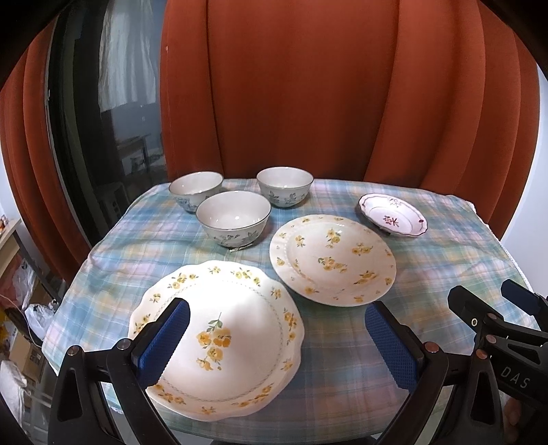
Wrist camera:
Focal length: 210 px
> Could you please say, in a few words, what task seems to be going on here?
Handling dishes on a table
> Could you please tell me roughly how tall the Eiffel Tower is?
The Eiffel Tower is about 330 metres tall.
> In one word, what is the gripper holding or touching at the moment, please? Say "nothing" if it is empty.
Nothing
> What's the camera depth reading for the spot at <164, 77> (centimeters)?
40.7
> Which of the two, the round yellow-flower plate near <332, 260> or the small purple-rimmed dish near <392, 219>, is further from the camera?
small purple-rimmed dish
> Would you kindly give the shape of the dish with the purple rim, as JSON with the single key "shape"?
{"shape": "oval"}
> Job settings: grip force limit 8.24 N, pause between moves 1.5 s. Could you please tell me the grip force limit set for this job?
8.24 N
